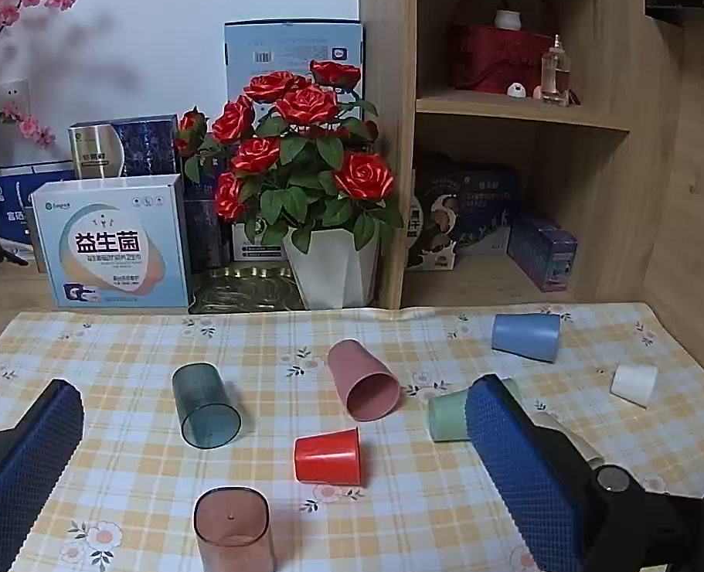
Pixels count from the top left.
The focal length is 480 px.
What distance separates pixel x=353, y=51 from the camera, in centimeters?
Approximately 85.1 centimeters.
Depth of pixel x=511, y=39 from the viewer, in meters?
Depth: 0.795 meters.
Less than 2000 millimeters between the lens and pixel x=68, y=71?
yes
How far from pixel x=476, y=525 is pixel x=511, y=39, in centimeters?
Roughly 81.4 centimeters.
